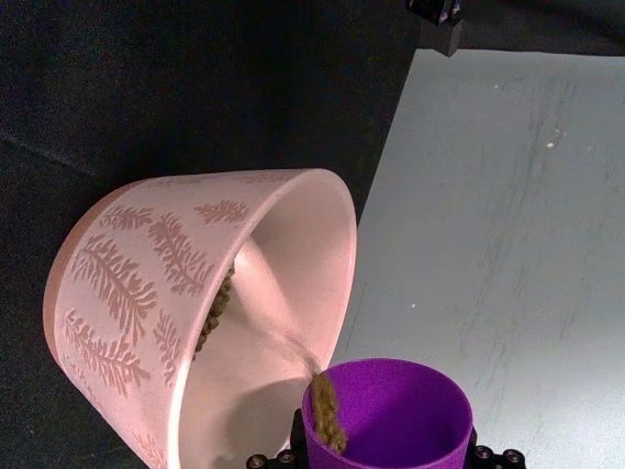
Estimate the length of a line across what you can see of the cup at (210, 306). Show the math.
Actual size ~ 12.2 cm
Edges: (102, 415), (339, 178)
Size in the image = sqrt((339 - 102)**2 + (415 - 178)**2) = 335 px
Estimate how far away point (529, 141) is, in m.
0.72
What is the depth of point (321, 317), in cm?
23.5
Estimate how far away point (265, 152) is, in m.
0.26
